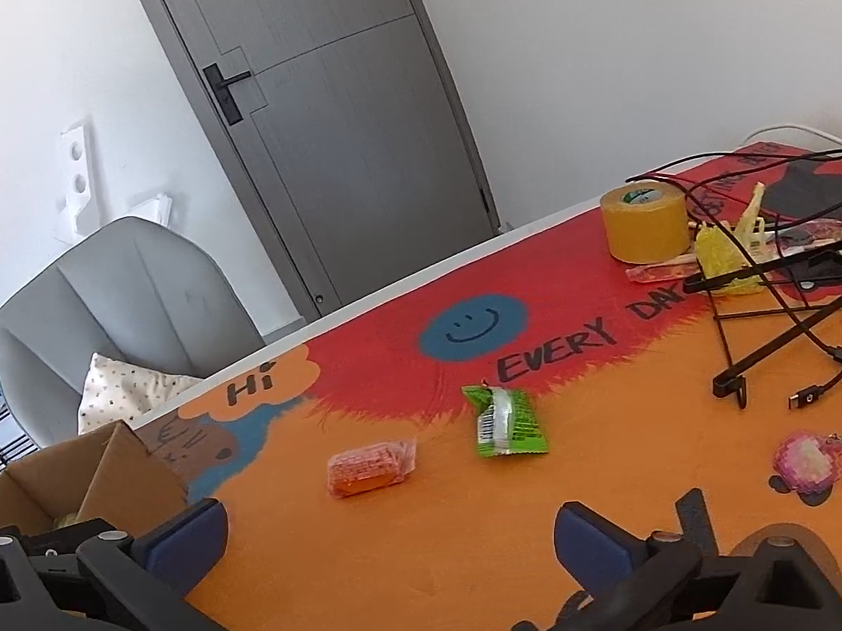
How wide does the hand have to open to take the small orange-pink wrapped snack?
2.9 centimeters
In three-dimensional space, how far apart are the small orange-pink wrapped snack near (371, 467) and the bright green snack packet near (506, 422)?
8.9 centimeters
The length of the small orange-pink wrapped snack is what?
5.9 centimeters
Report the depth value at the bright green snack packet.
31.2 centimeters
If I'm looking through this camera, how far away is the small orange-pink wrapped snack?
33.5 centimeters
